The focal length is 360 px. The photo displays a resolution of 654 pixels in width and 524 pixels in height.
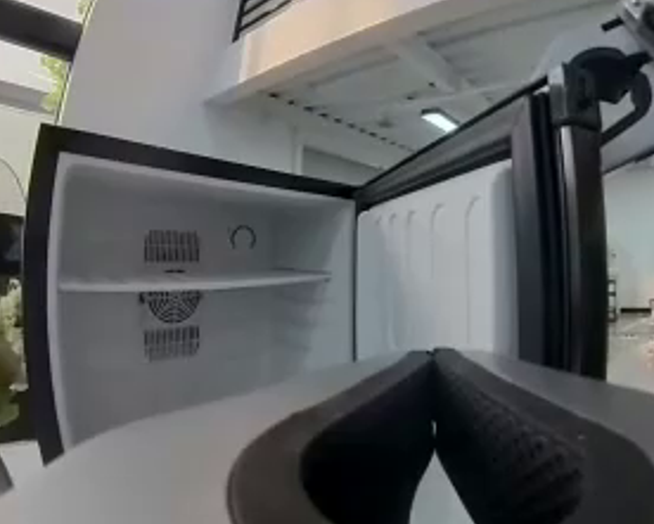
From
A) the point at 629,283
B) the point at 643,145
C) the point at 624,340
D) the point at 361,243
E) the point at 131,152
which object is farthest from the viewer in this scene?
the point at 629,283

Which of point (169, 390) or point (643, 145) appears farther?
point (169, 390)

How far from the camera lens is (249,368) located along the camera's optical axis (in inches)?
26.35

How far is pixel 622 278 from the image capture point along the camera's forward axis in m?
4.772

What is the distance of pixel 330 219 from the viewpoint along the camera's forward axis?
1.911 ft

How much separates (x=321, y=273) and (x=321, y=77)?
3.112 metres

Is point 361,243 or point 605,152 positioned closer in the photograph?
point 605,152

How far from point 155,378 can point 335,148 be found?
4.207m

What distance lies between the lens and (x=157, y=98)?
303.5cm

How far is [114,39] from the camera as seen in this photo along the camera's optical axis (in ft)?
8.820

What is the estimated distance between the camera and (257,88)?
289.3cm

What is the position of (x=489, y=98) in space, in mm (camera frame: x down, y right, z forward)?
(-1641, 1598, 3076)

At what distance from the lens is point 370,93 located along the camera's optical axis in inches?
133.66

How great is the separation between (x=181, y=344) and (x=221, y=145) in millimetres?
3279

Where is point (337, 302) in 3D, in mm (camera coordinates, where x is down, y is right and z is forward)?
(64, 16, 584)

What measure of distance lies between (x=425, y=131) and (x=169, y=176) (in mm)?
4571

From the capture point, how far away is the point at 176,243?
0.584 metres

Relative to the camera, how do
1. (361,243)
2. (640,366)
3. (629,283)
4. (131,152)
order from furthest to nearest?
(629,283) → (640,366) → (361,243) → (131,152)

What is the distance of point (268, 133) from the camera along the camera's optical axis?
3.842 metres

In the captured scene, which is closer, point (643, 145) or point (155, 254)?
point (643, 145)

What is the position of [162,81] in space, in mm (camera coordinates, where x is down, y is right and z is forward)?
(-1544, -1589, 3027)

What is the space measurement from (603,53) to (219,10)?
13.585 feet

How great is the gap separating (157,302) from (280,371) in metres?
0.247
